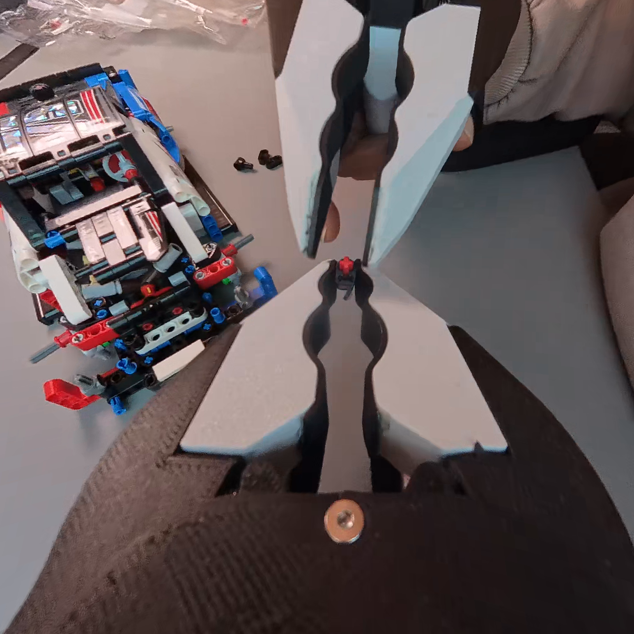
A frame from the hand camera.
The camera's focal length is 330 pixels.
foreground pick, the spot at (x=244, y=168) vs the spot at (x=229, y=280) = the spot at (x=229, y=280)
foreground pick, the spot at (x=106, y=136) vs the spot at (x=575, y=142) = the spot at (x=106, y=136)
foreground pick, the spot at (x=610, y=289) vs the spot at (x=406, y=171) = the spot at (x=406, y=171)
